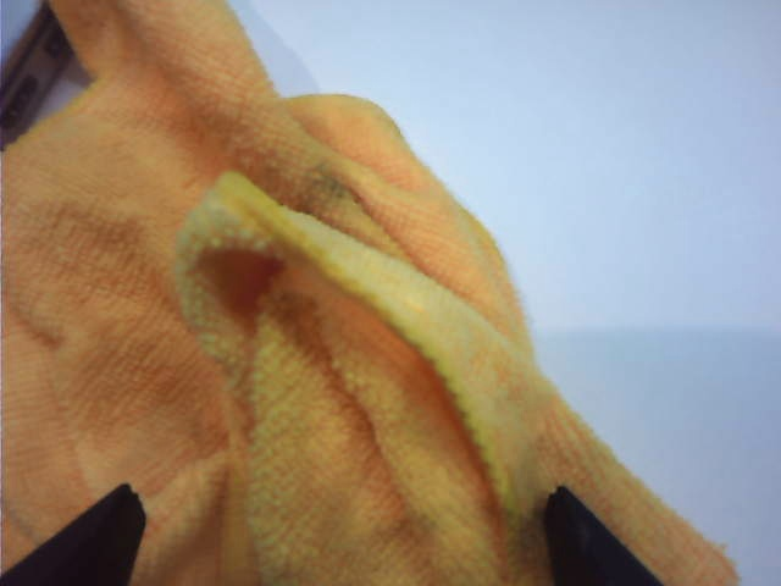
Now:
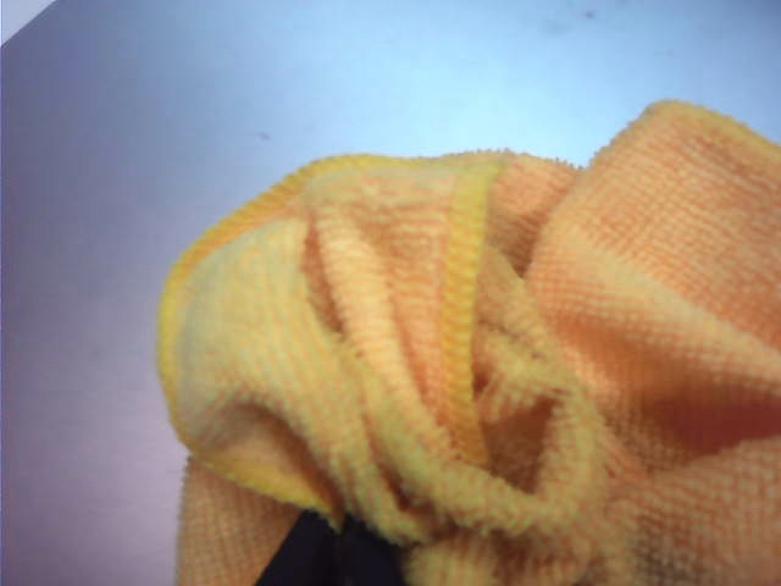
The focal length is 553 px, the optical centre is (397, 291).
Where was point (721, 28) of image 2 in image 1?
out of view
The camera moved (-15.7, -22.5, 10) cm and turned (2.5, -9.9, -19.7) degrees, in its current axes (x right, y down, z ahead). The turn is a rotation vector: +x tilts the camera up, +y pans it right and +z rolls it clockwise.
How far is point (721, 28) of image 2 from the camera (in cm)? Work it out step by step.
Match in image 1: out of view, so can't triangulate
Depth by eye ≈ 13.6 cm
